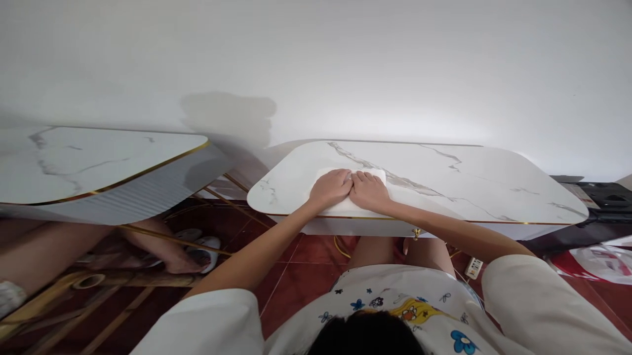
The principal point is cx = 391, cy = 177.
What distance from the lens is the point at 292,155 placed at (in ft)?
1.710

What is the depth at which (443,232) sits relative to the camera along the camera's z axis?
262mm

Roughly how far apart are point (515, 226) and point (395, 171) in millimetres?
376

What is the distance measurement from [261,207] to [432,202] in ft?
1.252

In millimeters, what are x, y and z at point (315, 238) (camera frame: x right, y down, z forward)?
(-555, 592, 1156)

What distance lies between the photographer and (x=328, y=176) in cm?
36.8

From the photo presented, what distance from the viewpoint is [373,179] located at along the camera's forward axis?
0.385 metres

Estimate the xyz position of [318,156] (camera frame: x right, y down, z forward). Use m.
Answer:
(-0.237, -0.090, 0.516)

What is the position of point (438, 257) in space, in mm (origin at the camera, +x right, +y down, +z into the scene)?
(144, 321, 477)

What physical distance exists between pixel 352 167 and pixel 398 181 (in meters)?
0.156

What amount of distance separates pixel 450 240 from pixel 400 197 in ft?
0.535

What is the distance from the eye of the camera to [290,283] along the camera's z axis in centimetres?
91.4

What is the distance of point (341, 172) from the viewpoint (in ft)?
1.261

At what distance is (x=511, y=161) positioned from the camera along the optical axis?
0.576 meters

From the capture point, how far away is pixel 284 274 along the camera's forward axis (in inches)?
37.89

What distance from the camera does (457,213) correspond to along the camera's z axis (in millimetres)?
353
